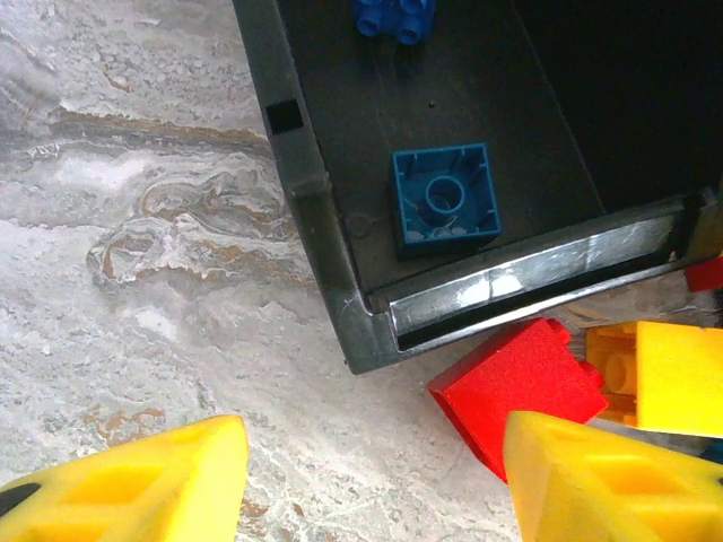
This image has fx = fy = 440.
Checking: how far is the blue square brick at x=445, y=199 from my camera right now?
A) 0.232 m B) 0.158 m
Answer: B) 0.158 m
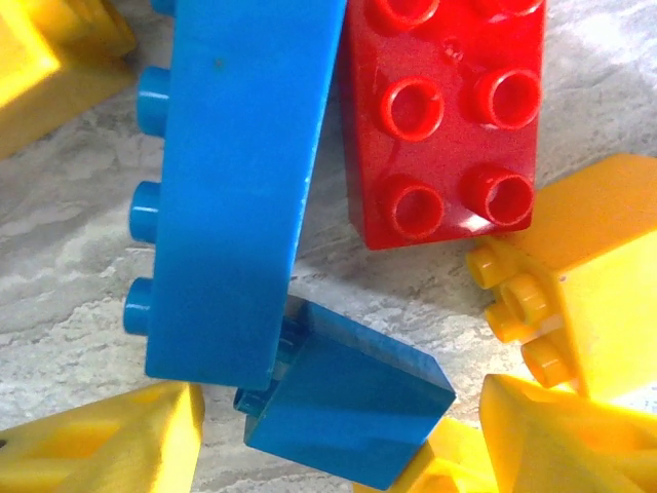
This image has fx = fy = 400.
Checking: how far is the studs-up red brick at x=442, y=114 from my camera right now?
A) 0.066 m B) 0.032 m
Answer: A) 0.066 m
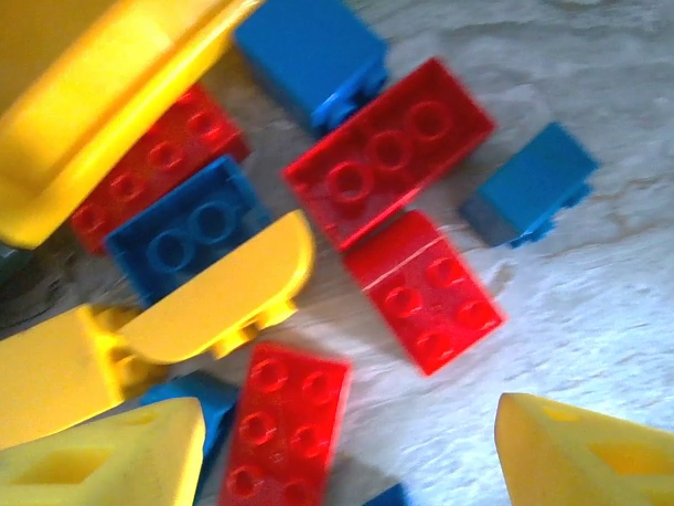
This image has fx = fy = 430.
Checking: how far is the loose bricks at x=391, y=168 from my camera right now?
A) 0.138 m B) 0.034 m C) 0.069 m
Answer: A) 0.138 m
